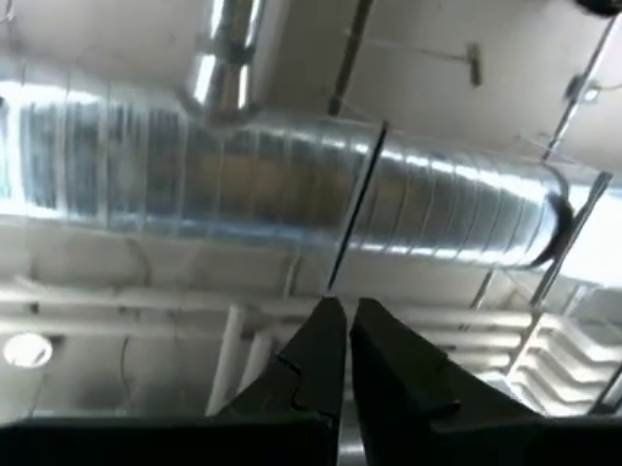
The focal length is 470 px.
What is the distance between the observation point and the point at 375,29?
2308 millimetres

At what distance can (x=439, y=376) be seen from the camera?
70 mm

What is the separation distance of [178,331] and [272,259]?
2.058 feet

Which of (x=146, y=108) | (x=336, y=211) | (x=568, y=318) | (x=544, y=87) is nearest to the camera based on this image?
(x=146, y=108)

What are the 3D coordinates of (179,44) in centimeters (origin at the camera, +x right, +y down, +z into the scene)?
(-57.2, -82.1, 207.0)

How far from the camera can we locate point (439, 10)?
236.4 cm

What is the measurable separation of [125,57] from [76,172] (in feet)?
2.262

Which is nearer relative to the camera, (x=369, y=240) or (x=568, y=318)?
(x=369, y=240)

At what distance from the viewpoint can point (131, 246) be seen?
7.621 ft

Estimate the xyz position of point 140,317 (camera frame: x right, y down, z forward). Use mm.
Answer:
(-870, 430, 2397)

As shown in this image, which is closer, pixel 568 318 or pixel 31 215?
pixel 31 215

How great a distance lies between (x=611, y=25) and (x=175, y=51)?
7.876ft

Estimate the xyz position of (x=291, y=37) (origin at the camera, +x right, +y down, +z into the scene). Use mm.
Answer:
(-91, -905, 2204)

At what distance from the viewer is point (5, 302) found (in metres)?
2.158

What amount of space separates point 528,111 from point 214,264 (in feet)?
6.595

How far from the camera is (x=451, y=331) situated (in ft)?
10.664

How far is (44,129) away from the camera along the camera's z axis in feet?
5.059

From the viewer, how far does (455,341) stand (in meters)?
3.297

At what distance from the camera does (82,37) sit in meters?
1.954

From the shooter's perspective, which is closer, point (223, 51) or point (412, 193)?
point (223, 51)

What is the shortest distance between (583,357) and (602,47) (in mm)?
2052

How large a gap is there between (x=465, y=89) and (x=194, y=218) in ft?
5.434

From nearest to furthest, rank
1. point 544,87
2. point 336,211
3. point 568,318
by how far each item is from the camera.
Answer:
point 336,211 → point 544,87 → point 568,318
